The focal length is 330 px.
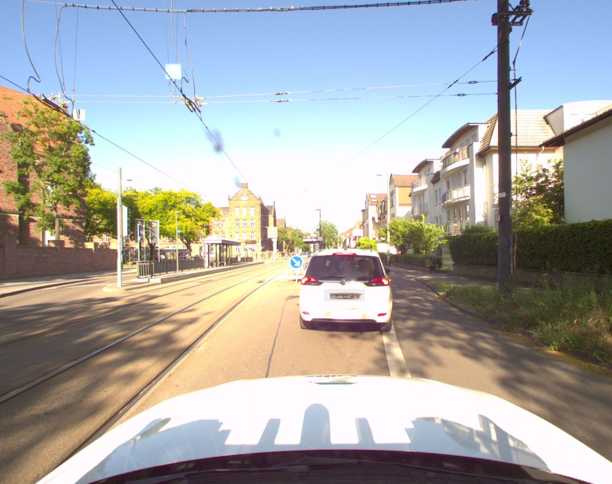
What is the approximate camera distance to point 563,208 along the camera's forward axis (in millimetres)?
16884

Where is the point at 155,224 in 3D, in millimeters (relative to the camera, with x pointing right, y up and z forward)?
(-20568, 2388, 46444)

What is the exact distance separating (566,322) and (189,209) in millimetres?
55755

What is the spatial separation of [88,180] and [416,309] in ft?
123

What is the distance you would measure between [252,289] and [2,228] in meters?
33.7

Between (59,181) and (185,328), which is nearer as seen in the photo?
(185,328)

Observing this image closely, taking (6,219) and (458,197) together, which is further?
(6,219)

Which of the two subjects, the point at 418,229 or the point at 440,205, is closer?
the point at 418,229

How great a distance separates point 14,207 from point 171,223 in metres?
20.6

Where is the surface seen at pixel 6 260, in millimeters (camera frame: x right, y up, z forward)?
(-18335, -1193, 21261)

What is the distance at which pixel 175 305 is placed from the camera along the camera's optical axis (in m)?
10.4

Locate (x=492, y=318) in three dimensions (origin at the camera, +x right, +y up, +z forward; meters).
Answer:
(4.07, -1.64, 6.77)

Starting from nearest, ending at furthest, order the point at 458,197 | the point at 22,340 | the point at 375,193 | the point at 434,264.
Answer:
1. the point at 22,340
2. the point at 434,264
3. the point at 458,197
4. the point at 375,193

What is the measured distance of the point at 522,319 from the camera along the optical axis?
5.91 m

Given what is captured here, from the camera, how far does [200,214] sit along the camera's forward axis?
193 ft

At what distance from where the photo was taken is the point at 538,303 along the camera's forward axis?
591 centimetres

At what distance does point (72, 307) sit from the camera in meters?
10.6

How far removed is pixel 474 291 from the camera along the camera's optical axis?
337 inches

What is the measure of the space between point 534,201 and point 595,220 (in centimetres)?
796

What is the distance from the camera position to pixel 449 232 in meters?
28.9

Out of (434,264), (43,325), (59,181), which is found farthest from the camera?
(59,181)

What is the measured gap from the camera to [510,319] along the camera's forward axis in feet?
20.0

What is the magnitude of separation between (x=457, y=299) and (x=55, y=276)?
2738 centimetres
